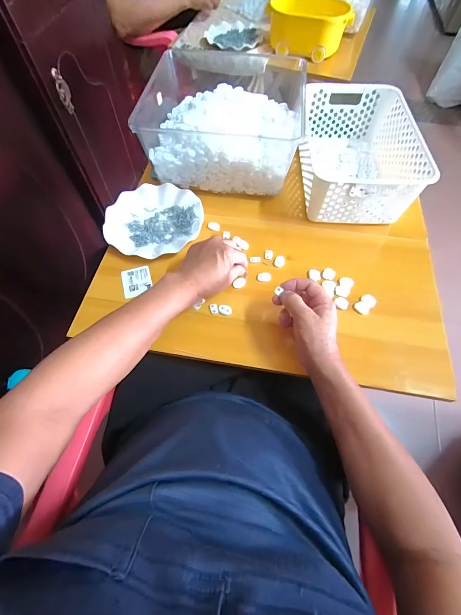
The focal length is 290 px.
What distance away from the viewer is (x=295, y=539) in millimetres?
242

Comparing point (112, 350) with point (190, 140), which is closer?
point (112, 350)

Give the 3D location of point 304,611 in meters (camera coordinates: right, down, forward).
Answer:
(0.047, 0.191, 0.180)

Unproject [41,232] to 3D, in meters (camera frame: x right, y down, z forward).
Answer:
(-0.497, -0.197, 0.756)

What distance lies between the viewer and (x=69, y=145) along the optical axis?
0.75m

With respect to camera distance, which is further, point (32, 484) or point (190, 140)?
point (190, 140)

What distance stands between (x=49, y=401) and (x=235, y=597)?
0.754 ft

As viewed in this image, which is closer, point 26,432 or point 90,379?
point 26,432

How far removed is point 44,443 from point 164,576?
16.1 centimetres

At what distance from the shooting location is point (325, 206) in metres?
0.53

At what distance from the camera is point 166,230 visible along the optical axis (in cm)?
56.0

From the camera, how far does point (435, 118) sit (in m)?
1.68

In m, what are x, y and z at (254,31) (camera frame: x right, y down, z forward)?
(0.077, -0.897, 0.936)

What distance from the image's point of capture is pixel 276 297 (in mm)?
426

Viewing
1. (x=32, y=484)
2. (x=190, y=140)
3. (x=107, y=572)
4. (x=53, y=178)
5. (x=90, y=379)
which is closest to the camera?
(x=107, y=572)

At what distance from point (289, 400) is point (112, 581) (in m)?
0.33

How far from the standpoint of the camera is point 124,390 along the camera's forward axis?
448 mm

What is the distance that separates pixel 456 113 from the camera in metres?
1.60

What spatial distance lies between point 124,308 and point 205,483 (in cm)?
22.5

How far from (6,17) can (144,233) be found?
1.542 feet

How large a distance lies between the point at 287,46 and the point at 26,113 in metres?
0.76

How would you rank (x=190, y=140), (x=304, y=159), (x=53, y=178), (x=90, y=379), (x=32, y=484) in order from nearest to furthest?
1. (x=32, y=484)
2. (x=90, y=379)
3. (x=190, y=140)
4. (x=304, y=159)
5. (x=53, y=178)

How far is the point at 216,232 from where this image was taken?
0.56 meters
